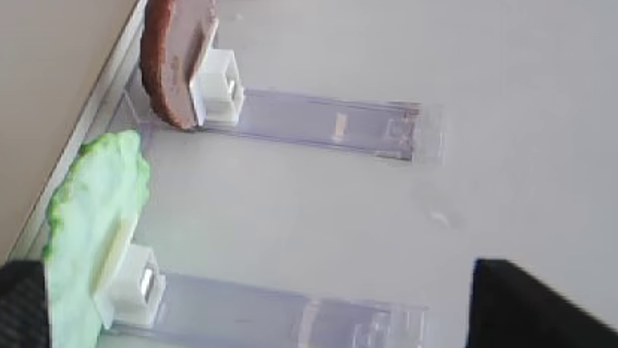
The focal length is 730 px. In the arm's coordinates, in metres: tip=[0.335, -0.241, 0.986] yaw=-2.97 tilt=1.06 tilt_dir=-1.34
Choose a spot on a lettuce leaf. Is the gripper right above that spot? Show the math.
Lettuce leaf: pixel (99, 233)
Spot straight below the gripper: below the image
Offset right in the image: about -0.080 m
Offset up in the image: about 0.108 m
Image right, in the arm's axes = (cos(yaw), sin(yaw)) = (cos(-2.97), sin(-2.97)) = (-0.985, -0.171)
Image up, in the arm's axes = (-sin(yaw), cos(yaw)) = (0.171, -0.985)
Move = offset right * image right + offset up * image up = -0.080 * (-0.985, -0.171) + 0.108 * (0.171, -0.985) = (0.097, -0.093) m
New position = tip + move = (0.335, -0.241) + (0.097, -0.093) = (0.432, -0.334) m
Distance to move = sqrt(0.097^2 + (-0.093)^2) = 0.134 m
Lined up (within 0.02 m)? 0.134 >= 0.02, so no
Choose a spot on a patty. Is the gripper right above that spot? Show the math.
Patty: pixel (178, 39)
Spot straight below the gripper: below the image
Offset right in the image: about -0.053 m
Offset up in the image: about 0.219 m
Image right, in the arm's axes = (cos(yaw), sin(yaw)) = (cos(-2.97), sin(-2.97)) = (-0.985, -0.171)
Image up, in the arm's axes = (-sin(yaw), cos(yaw)) = (0.171, -0.985)
Move = offset right * image right + offset up * image up = -0.053 * (-0.985, -0.171) + 0.219 * (0.171, -0.985) = (0.090, -0.207) m
New position = tip + move = (0.335, -0.241) + (0.090, -0.207) = (0.425, -0.448) m
Distance to move = sqrt(0.090^2 + (-0.207)^2) = 0.226 m
Lined up (within 0.02 m)? 0.226 >= 0.02, so no
